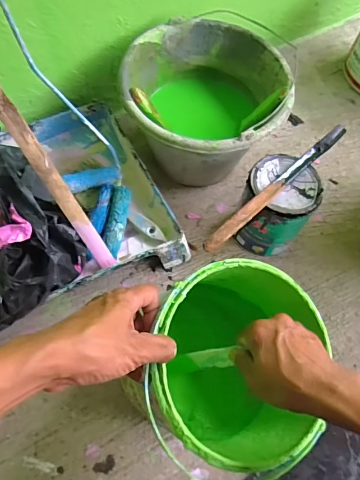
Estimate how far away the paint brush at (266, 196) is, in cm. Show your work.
Opposite edges: (204, 250), (345, 128)
Actual size parallel to the image plane ≈ 25.6 cm
Size in the image = √((345 - 204)² + (250 - 128)²) = 186 px
Focal length ≈ 380 px
Distance from the camera = focal length × actual size / size in the image = 380 × 25.6 / 186 = 52.3 cm
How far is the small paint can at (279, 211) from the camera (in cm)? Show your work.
Opposite edges: (294, 156), (264, 256)
Actual size parallel to the image plane ≈ 16.2 cm
Size in the image = √((294 - 264)² + (256 - 156)²) = 104 px
Distance from the camera = focal length × actual size / size in the image = 380 × 16.2 / 104 = 59.2 cm
